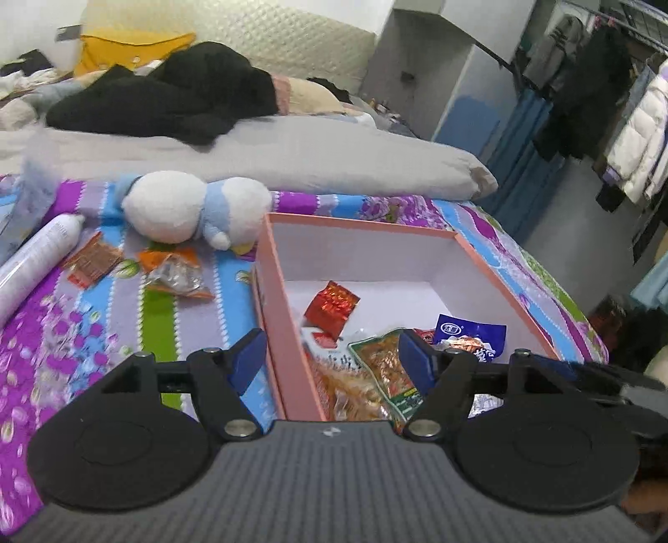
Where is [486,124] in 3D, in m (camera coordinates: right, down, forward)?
(0.898, -0.817, 1.567)

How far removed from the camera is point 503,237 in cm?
90.3

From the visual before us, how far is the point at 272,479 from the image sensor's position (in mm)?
45

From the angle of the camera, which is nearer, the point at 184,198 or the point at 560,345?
the point at 184,198

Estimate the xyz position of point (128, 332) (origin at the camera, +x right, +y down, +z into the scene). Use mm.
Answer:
(-250, 85, 312)

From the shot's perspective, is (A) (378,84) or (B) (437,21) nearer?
(B) (437,21)

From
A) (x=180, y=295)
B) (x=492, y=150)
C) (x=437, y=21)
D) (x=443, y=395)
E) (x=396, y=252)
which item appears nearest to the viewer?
(x=443, y=395)

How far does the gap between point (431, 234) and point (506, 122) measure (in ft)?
7.390

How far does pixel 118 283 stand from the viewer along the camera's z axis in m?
0.352

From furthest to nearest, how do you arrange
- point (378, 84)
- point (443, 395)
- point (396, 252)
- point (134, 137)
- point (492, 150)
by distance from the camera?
1. point (492, 150)
2. point (378, 84)
3. point (134, 137)
4. point (396, 252)
5. point (443, 395)

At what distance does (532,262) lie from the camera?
85.2 centimetres

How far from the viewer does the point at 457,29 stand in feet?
4.572

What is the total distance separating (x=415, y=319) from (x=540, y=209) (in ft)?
7.273

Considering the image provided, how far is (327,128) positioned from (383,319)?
2.129 feet

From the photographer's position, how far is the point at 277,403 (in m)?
0.297

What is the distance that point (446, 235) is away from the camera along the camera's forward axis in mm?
512

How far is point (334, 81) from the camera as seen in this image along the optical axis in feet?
5.852

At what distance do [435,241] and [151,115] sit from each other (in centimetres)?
66.3

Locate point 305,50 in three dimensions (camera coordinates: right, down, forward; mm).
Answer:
(-177, -1281, 1576)

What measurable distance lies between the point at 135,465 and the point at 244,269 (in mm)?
424

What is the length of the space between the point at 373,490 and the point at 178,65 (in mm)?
956

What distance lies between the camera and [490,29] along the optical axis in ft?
4.556
